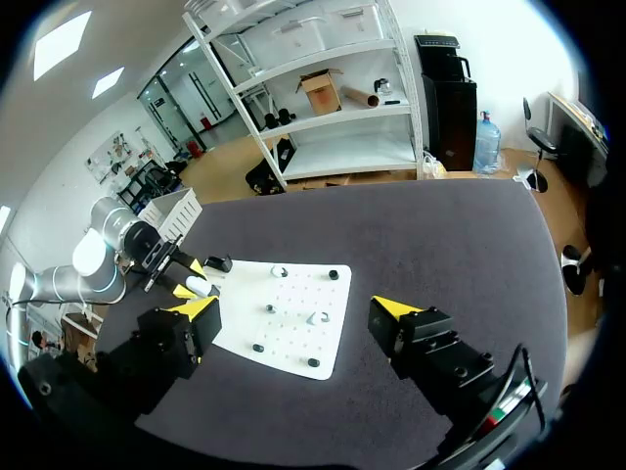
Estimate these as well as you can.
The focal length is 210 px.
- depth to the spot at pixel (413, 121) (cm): 100
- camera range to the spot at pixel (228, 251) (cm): 41
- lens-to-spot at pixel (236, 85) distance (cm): 273
